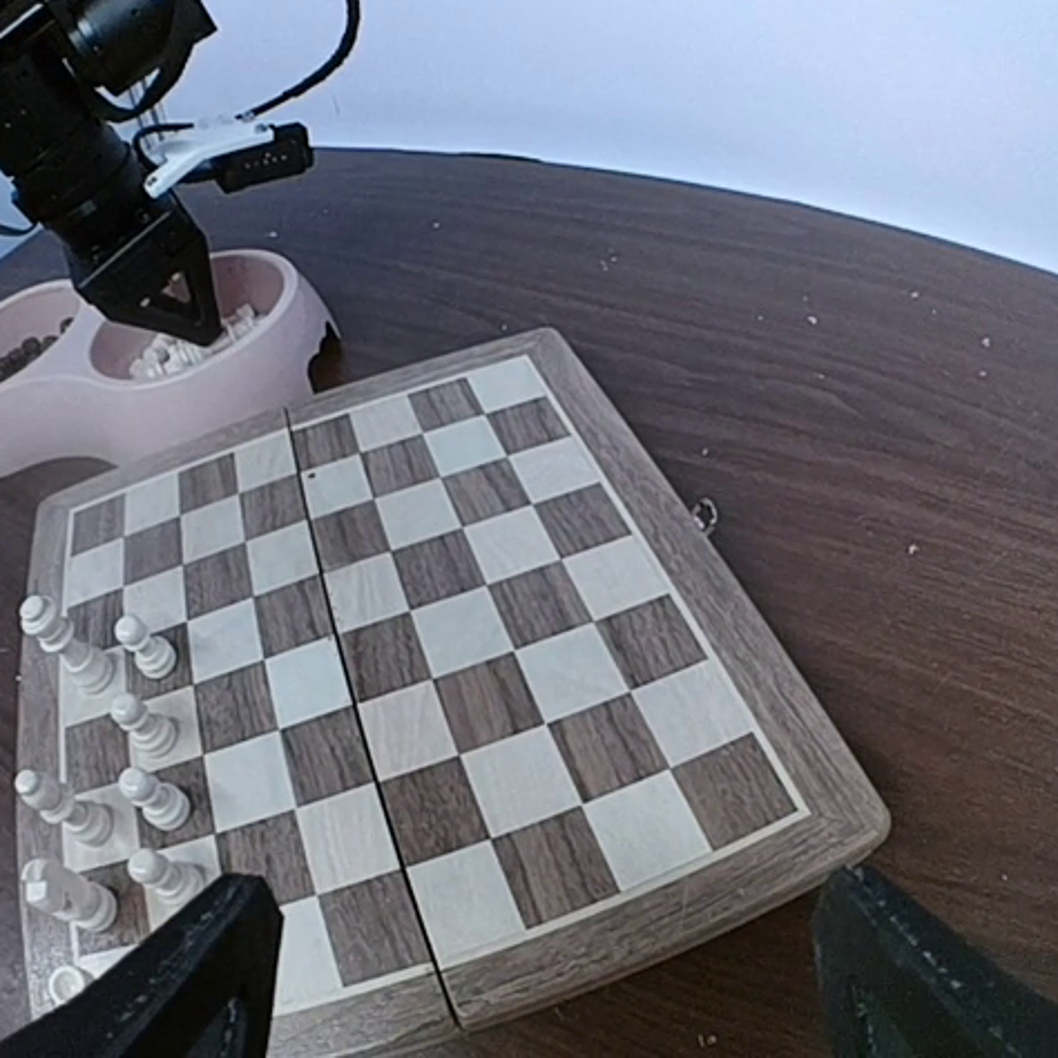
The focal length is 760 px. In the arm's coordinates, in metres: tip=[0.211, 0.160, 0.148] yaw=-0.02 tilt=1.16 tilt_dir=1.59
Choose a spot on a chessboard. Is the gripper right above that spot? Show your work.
Chessboard: pixel (516, 755)
Spot straight below the gripper: (585, 1011)
Offset right in the picture ≈ -0.019 m
Offset up in the picture ≈ 0.080 m
Picture right, in the arm's axes = (cos(yaw), sin(yaw)) = (cos(-0.02), sin(-0.02)) = (1.000, -0.020)
Picture up, in the arm's axes = (-sin(yaw), cos(yaw)) = (0.020, 1.000)
Move = offset right × picture right + offset up × picture up = -0.019 × (1.000, -0.020) + 0.080 × (0.020, 1.000) = (-0.017, 0.080) m
Target = tip + move = (0.211, 0.160) + (-0.017, 0.080) = (0.194, 0.240) m
Distance to move = √((-0.017)² + 0.080²) = 0.082 m
Lined up (within 0.02 m)? 0.082 ≥ 0.02, so no
